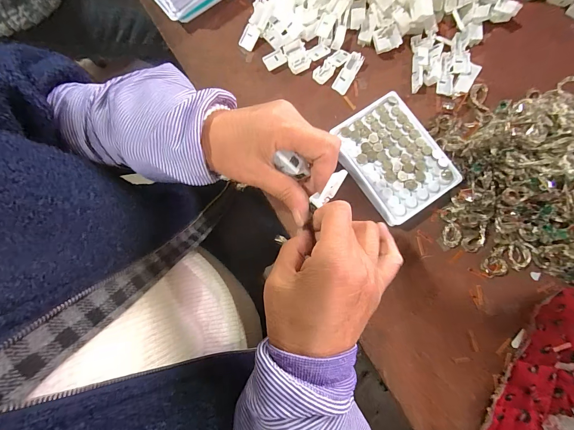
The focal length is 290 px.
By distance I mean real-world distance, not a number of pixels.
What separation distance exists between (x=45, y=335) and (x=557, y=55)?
61.8 centimetres

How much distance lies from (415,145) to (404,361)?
0.241 m

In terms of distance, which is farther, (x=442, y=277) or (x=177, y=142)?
(x=442, y=277)

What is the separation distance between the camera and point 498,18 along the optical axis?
0.380 metres

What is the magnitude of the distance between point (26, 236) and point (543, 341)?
479mm

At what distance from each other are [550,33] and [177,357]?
60.3 centimetres

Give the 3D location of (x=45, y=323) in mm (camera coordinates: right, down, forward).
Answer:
(-154, 69, 185)

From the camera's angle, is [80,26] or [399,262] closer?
[399,262]

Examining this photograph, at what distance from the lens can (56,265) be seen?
0.642ft

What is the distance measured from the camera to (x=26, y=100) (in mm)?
250

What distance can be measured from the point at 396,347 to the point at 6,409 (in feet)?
1.042

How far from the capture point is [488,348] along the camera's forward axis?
0.321 metres

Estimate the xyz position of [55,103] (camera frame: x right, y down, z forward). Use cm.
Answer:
(-22.1, -10.7, 27.7)

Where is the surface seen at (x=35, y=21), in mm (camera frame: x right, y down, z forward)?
(-522, -402, 600)

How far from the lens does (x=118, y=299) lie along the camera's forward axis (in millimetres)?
231

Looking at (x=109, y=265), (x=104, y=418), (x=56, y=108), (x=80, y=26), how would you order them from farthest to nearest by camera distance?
1. (x=80, y=26)
2. (x=56, y=108)
3. (x=109, y=265)
4. (x=104, y=418)

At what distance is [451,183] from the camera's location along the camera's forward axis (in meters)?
0.324

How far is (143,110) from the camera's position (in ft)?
0.804

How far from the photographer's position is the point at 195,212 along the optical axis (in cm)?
38.1

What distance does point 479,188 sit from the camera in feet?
1.082

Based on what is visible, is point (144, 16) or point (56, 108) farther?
point (144, 16)

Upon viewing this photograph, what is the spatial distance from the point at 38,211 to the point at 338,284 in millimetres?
207

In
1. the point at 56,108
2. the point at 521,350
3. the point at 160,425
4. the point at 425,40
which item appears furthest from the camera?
the point at 425,40
